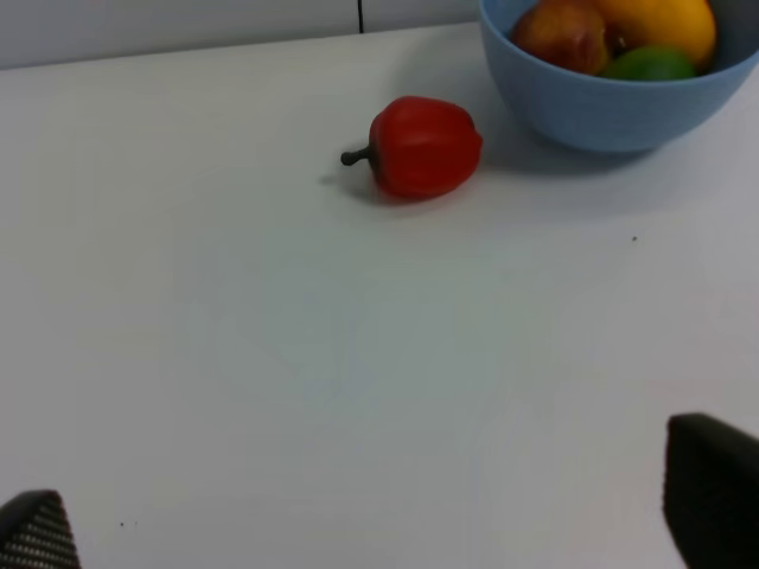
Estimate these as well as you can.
The physical width of the red pepper comes out to 74 mm.
The estimated depth of the red pepper from the camera is 474 mm.
